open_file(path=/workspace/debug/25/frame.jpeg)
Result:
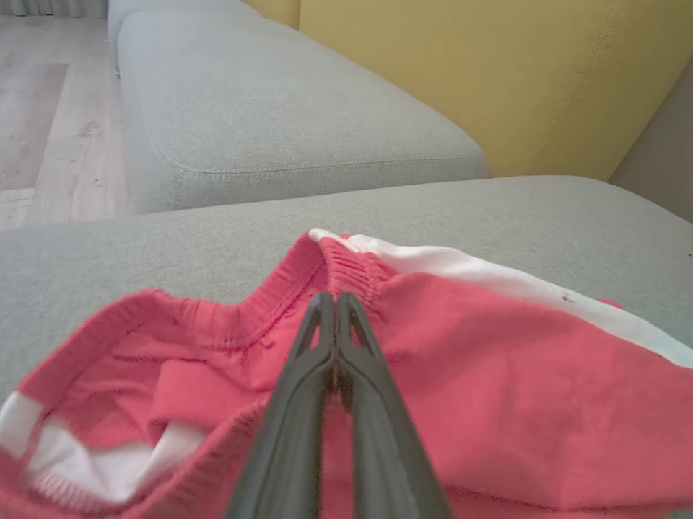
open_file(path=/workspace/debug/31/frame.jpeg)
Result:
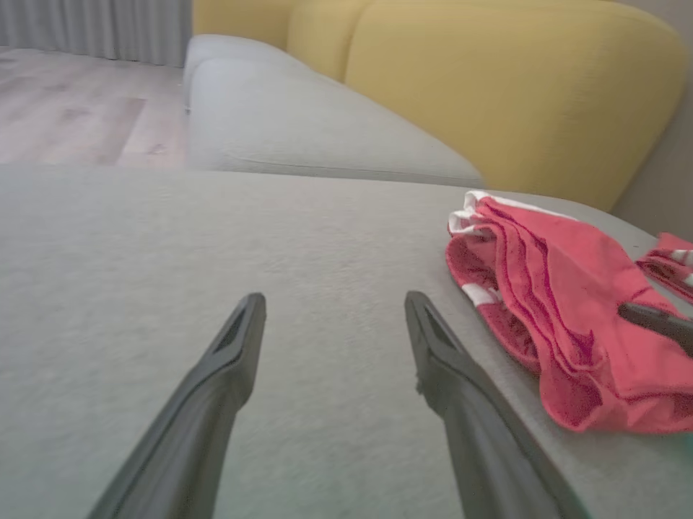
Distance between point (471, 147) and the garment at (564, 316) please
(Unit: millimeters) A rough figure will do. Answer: about 736 mm
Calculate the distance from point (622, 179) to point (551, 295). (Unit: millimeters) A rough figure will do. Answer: about 799 mm
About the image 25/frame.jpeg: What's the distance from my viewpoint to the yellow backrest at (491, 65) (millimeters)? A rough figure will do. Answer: about 664 mm
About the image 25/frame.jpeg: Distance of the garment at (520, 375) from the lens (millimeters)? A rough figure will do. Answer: about 155 mm
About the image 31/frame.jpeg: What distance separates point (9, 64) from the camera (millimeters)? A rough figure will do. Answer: about 2093 mm
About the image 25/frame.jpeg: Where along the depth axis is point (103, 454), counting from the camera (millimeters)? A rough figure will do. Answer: about 122 mm
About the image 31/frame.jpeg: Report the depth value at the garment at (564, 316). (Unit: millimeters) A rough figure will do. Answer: about 202 mm
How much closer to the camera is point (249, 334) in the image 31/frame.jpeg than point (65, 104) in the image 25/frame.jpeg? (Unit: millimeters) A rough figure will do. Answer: 1170 mm
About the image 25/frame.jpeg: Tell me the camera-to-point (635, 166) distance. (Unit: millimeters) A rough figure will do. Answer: about 754 mm
